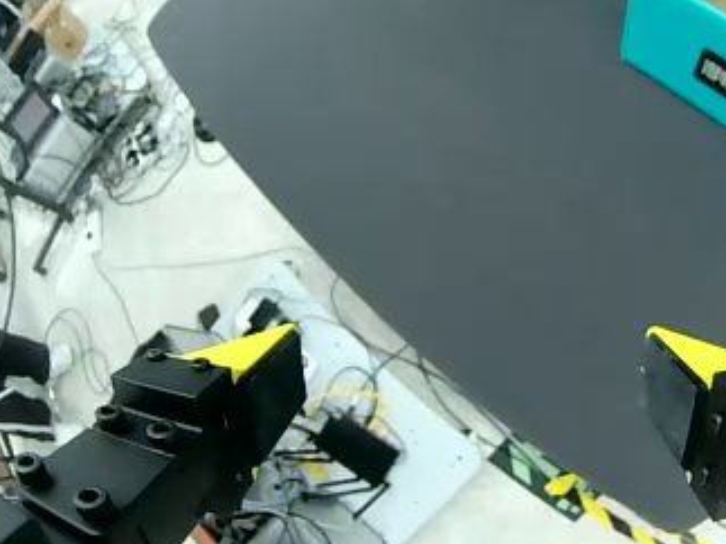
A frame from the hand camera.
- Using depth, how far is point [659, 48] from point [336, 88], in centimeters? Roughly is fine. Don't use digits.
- Forty-one centimetres.
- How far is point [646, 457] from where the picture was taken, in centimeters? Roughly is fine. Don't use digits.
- Thirty-nine centimetres.
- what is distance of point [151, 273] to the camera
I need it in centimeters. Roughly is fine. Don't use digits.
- One hundred sixty-nine centimetres.
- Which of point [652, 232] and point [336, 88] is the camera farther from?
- Point [336, 88].
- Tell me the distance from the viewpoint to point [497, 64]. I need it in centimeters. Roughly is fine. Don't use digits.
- Fifty-two centimetres.
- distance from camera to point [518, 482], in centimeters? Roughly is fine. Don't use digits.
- One hundred twelve centimetres.
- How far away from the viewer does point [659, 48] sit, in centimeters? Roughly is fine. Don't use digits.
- Thirty-nine centimetres.
